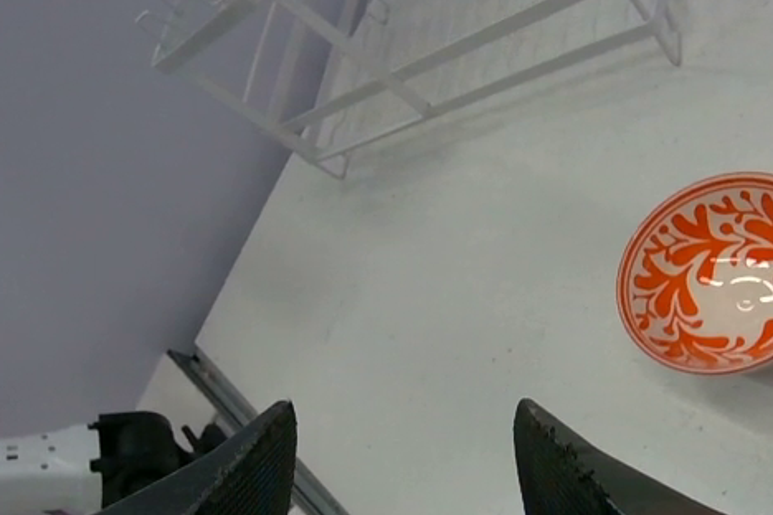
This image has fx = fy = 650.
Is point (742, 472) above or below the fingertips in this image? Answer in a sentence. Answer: Point (742, 472) appears below the fingertips in the image.
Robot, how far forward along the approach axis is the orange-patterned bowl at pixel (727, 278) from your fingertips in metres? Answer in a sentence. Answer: Along the tool axis, the orange-patterned bowl sits beyond the tool tip by 0.176 m.
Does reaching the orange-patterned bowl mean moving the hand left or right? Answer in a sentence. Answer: The orange-patterned bowl lies to the gripper's right.
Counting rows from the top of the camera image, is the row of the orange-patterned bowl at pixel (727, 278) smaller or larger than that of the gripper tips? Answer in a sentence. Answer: The row number is smaller for the orange-patterned bowl at pixel (727, 278).
